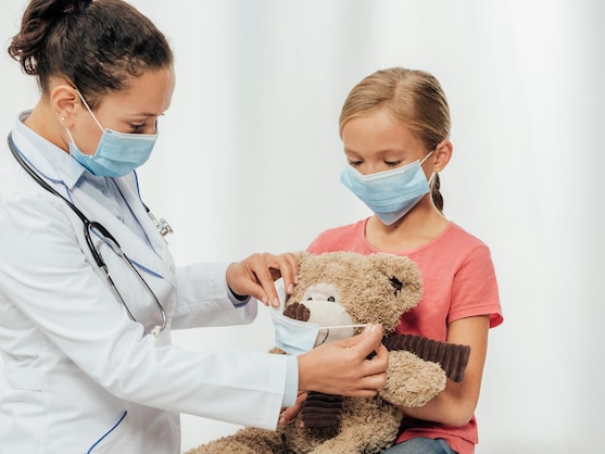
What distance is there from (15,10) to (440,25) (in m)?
1.50

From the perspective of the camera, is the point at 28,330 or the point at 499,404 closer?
the point at 28,330

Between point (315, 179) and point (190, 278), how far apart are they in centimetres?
96

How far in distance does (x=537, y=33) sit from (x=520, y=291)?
84 cm

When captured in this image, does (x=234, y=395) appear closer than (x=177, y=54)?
Yes

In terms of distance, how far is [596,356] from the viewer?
9.52ft

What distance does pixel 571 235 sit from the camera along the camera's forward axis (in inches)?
115

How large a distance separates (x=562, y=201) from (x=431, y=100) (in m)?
1.17

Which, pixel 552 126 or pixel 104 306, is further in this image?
pixel 552 126

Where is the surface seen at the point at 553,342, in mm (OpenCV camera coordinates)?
(807, 372, 2923)

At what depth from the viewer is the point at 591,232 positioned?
9.58ft

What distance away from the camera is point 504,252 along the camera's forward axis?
2936 mm

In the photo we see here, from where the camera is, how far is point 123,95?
1.72 meters

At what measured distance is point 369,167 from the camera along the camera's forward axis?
193 cm

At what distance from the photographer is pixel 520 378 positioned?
9.56 feet

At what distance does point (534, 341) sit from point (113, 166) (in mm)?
1657

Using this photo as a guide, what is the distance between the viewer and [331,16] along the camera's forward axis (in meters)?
3.01

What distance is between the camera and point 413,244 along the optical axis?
1.96 metres

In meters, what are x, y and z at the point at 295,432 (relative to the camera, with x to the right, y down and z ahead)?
(-0.01, 0.41, 1.80)

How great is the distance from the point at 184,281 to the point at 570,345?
1399mm

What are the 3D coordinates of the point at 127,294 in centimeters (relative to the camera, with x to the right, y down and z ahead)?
(-35, 14, 180)
